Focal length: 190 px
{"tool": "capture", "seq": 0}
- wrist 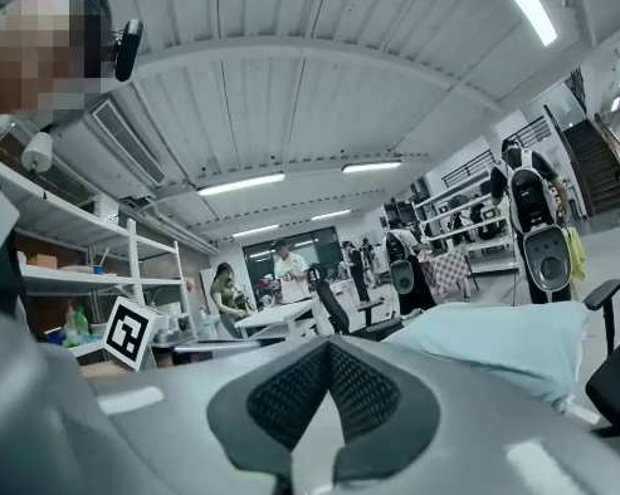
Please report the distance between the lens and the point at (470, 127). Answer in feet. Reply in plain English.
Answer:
The camera depth at the point at (470, 127) is 8.3ft.
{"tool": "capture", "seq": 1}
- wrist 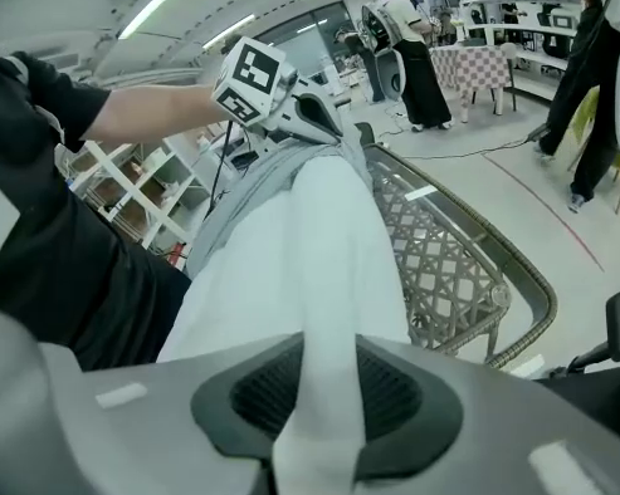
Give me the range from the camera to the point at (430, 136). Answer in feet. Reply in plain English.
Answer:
Relative to the camera, the point at (430, 136) sits at a depth of 5.0ft.
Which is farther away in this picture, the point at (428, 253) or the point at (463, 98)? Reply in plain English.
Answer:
For the point at (428, 253) versus the point at (463, 98), the deeper object is the point at (463, 98).
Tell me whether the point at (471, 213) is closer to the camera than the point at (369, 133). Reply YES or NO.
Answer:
YES
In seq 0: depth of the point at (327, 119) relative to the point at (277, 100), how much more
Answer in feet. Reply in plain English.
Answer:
The additional distance from the camera to the point at (327, 119), beyond the point at (277, 100), is 1.4ft.
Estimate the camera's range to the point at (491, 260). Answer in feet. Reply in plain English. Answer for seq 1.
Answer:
The camera depth at the point at (491, 260) is 0.7ft.
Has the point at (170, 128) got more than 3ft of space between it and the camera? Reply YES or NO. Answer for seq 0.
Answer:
YES
